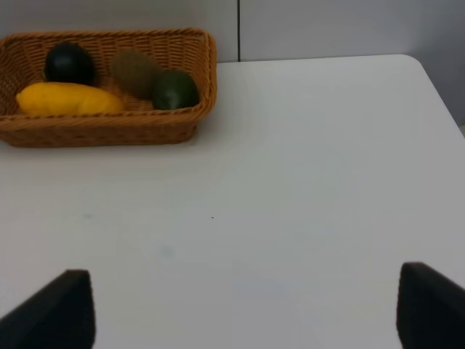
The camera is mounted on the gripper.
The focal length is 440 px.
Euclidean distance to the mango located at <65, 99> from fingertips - 42.9 centimeters
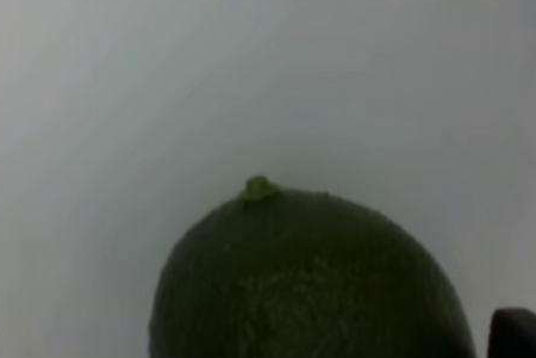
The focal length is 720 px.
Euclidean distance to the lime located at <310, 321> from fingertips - 2.1 centimeters
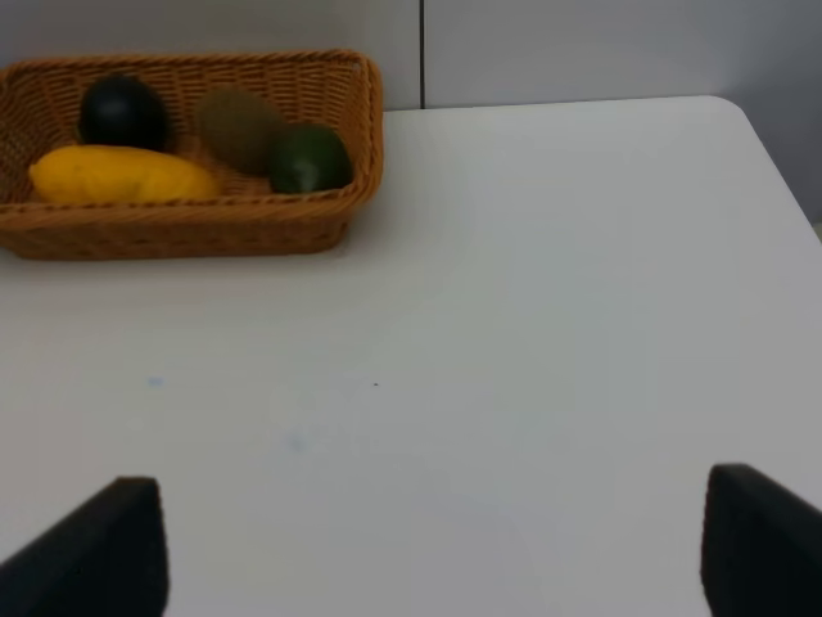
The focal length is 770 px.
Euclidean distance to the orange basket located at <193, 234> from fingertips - 40.0 centimeters
